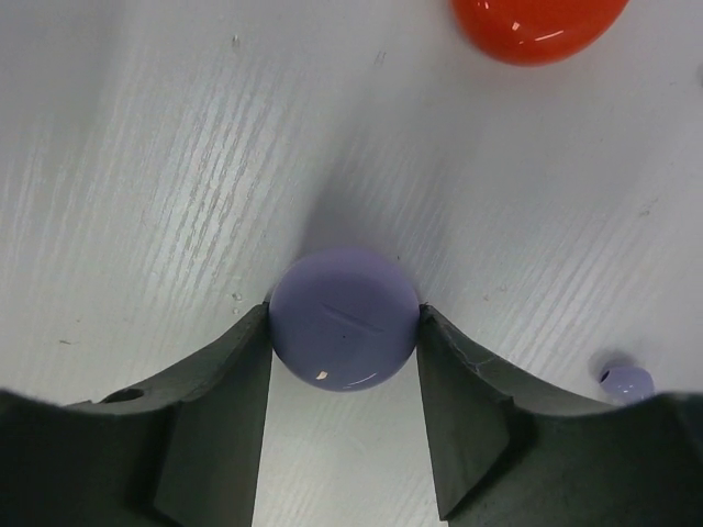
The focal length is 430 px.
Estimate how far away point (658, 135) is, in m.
0.133
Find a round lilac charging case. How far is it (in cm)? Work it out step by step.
Pixel: (343, 307)
Edges: (269, 319), (419, 319)
Span in pixels = 419 - 269 = 150 px
Actual span ~ 4.6 cm
Depth = focal length * actual span / span in pixels = 430 * 4.6 / 150 = 13.2 cm
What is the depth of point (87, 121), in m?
0.132
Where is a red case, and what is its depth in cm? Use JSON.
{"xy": [538, 27], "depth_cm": 10.8}
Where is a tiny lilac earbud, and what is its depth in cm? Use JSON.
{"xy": [627, 383], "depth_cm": 15.0}
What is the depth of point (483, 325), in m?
0.153
